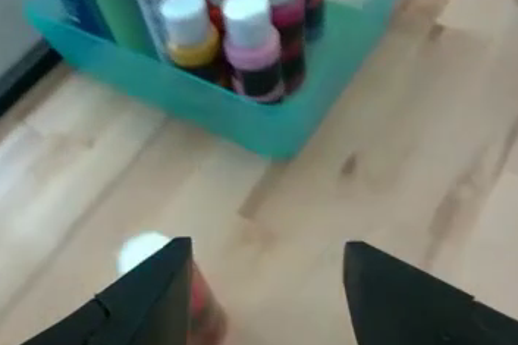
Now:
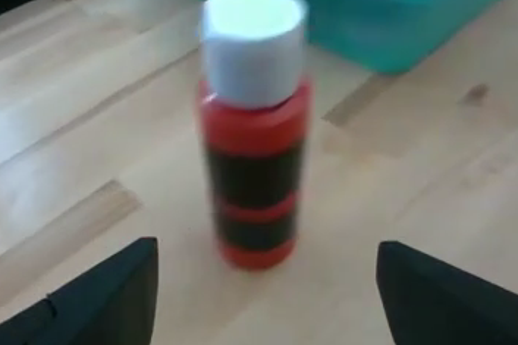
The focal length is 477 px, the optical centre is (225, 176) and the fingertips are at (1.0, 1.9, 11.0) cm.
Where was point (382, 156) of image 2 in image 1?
[283, 240]
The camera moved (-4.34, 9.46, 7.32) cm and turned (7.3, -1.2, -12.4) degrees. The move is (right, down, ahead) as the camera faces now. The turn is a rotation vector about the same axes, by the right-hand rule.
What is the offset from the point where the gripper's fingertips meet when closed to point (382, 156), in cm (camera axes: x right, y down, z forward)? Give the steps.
Same point in image 1: (283, 240)
Lens distortion: small
Corrected for the turn = (283, 240) rotated by (-7.3, 1.2, 12.4) degrees = (273, 316)
Disparity in y = 316 - 156 = 160 px
Pixels from centre = 316 - 176 = 140 px
Depth = (focal length * move down - pixels from centre * move ahead) / disparity = (477 * 9.46 - 140 * 7.32) / 160 = (4512.42 - 1024.8) / 160 = 3487.62 / 160 = 21.8 cm
Right of the camera = (x - centre x) * depth / focal length = (382 - 225) * 21.8 / 477 = 7.2 cm
Down from the camera = (y - centre y) * depth / focal length = (156 - 176) * 21.8 / 477 = -0.9 cm
Offset = (right, down, depth) - fingertips = (7.2, -0.9, 21.8) - (1.0, 1.9, 11.0) = (6.2, -2.8, 10.8) cm
Between the fingers? no
